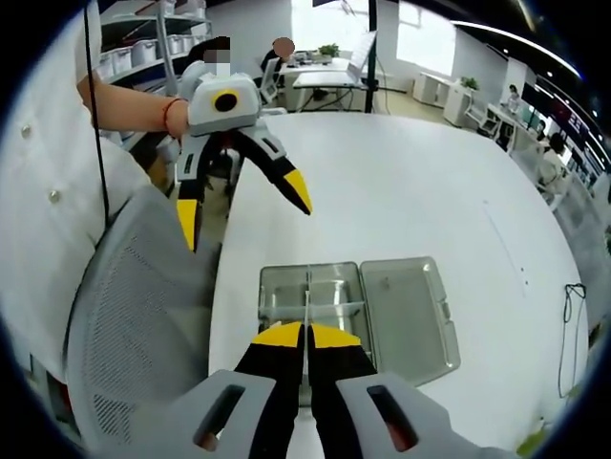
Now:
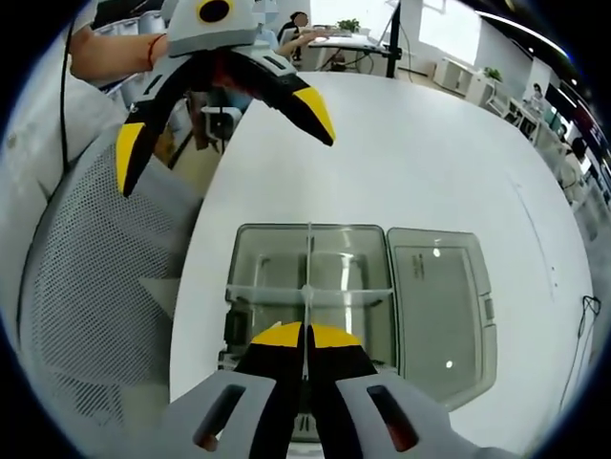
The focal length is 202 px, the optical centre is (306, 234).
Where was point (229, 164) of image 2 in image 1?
[237, 215]
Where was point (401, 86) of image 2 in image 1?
[379, 121]
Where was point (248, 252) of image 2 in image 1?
[267, 286]
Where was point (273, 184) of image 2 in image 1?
[276, 231]
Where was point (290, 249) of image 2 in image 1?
[294, 281]
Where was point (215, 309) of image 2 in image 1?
[243, 327]
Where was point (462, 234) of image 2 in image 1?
[421, 258]
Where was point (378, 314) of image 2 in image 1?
[358, 320]
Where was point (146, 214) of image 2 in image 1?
[178, 259]
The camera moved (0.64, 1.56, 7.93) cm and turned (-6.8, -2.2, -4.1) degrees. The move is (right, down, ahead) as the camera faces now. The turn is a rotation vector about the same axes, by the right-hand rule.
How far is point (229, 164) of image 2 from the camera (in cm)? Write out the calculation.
Match in image 1: (237, 215)
Lens distortion: too large to triangulate
Depth ≈ 26.6 cm
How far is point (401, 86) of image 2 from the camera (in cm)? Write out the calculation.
Match in image 1: (379, 121)
Lens distortion: too large to triangulate
Depth ≈ 45.5 cm
